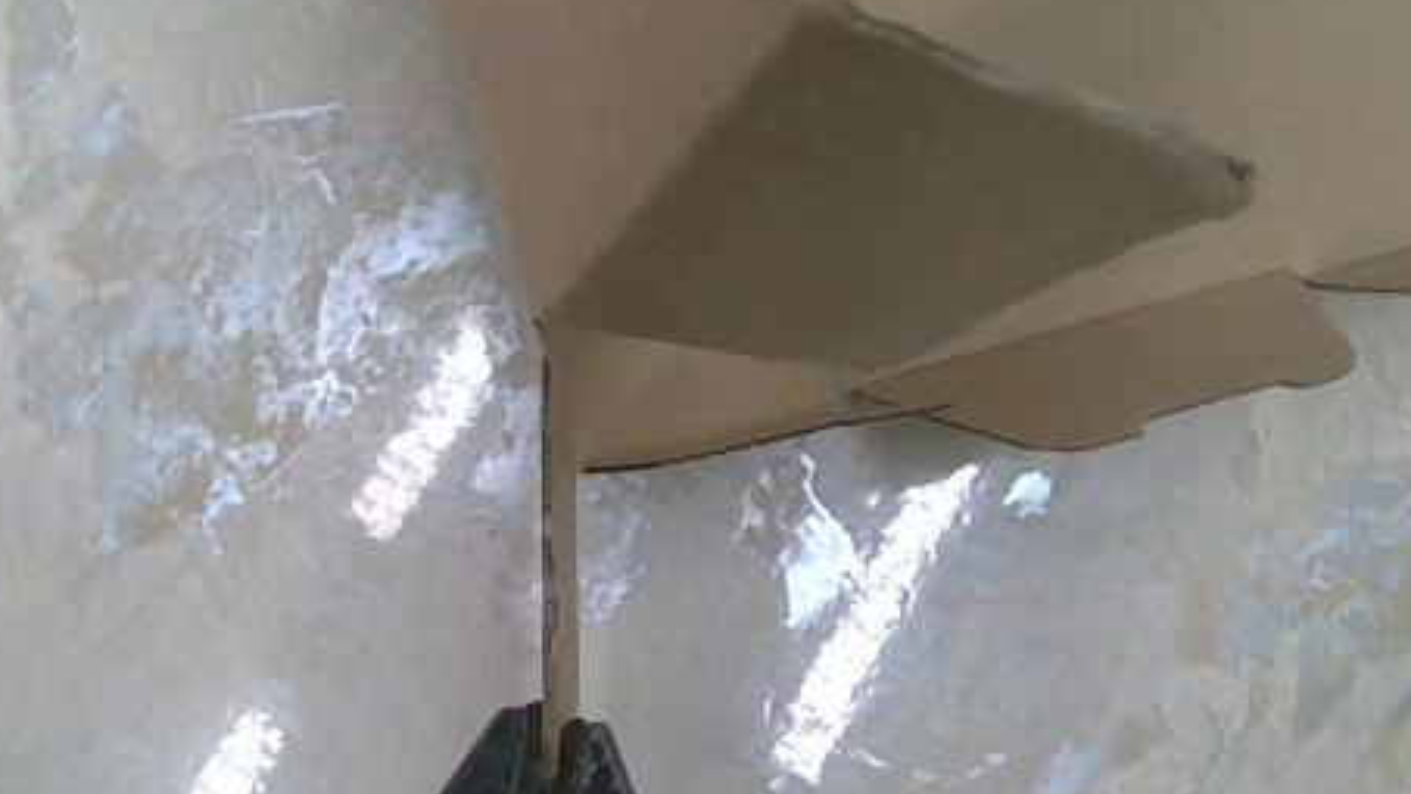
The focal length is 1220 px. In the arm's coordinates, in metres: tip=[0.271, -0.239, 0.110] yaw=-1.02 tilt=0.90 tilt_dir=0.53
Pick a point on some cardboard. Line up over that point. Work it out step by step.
Cardboard: pixel (985, 107)
Going straight down, the gripper lands at: (556, 690)
Error right in the image ≈ 0.030 m
Error up in the image ≈ 0.051 m
Image right, in the arm's axes = (cos(yaw), sin(yaw)) = (cos(-1.02), sin(-1.02)) = (0.523, -0.852)
Image up, in the arm's axes = (-sin(yaw), cos(yaw)) = (0.852, 0.523)
Move = error right × image right + error up × image up = 0.030 × (0.523, -0.852) + 0.051 × (0.852, 0.523) = (0.059, 0.001) m
New position = tip + move = (0.271, -0.239) + (0.059, 0.001) = (0.330, -0.238) m
Distance to move = √(0.059² + 0.001²) = 0.059 m
Lined up to begin with (within 0.02 m)? 0.059 ≥ 0.02, so no
